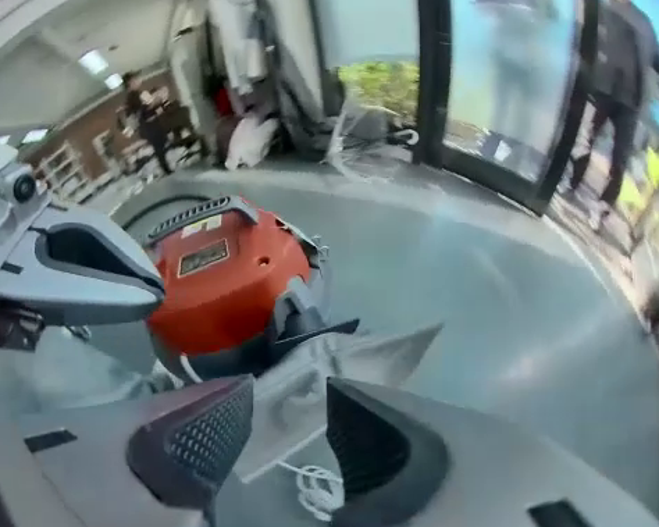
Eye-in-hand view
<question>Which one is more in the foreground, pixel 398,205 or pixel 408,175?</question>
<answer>Pixel 398,205</answer>
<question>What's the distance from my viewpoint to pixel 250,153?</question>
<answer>1.69 m</answer>
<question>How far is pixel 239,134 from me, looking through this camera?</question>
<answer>1.60 m</answer>
